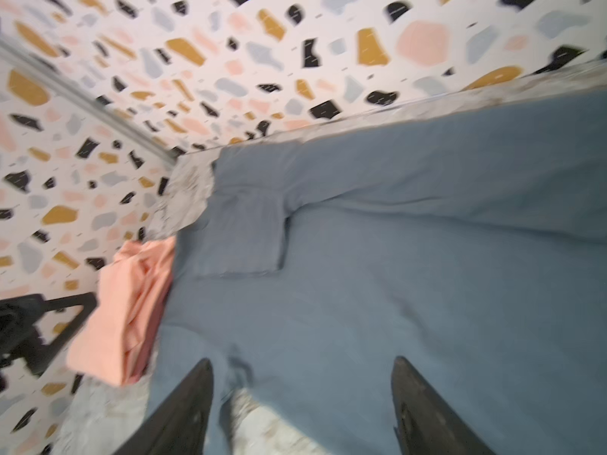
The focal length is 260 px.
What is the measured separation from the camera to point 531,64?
0.954 ft

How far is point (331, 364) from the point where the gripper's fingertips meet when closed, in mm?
209

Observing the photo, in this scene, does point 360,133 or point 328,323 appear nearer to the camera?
point 328,323

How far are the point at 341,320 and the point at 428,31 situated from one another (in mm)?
325

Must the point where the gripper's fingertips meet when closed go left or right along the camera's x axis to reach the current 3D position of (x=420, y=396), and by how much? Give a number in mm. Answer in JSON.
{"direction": "right", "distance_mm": 35}

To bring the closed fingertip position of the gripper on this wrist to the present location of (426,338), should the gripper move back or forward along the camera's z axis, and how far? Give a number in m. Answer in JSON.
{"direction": "forward", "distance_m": 0.147}

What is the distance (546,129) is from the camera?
251 millimetres

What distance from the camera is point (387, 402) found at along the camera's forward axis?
0.240 m

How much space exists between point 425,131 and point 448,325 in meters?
0.218

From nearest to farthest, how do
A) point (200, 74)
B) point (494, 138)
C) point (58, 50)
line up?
point (494, 138) → point (200, 74) → point (58, 50)

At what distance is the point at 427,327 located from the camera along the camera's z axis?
24.4 cm

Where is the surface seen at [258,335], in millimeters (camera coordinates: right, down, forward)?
(-61, 137, 347)

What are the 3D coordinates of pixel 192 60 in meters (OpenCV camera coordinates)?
(-0.185, -0.261, 0.424)

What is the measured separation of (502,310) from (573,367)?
0.051 metres

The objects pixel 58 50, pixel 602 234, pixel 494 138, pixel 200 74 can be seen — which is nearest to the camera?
pixel 602 234

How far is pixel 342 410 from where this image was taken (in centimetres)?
25.8

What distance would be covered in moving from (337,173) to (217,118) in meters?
0.329

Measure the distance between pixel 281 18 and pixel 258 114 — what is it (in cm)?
19.4

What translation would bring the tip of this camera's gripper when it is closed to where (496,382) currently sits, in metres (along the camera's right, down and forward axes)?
(0.156, 0.066, 0.111)

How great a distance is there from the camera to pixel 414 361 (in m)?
0.240

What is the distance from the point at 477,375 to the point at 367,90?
0.355m

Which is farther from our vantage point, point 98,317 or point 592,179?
point 98,317

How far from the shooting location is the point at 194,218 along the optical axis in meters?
0.559

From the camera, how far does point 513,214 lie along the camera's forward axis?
0.241m

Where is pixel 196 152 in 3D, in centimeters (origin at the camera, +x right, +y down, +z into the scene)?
(-28.3, -18.7, 67.5)

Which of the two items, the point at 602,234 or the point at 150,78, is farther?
the point at 150,78

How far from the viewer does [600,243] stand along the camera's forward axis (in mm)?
202
